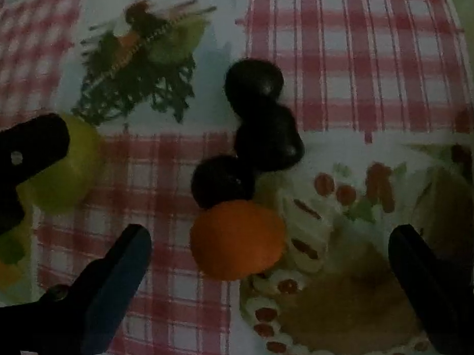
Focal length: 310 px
With x counting up from the image's left edge, would assigning the orange fruit at (236, 238)'s x to the green fruit at (60, 186) by mistake give an x that is too large or too small?

too large

If I poke the green fruit at (60, 186) on its right side, will it slide toward the centre of the photo?

no

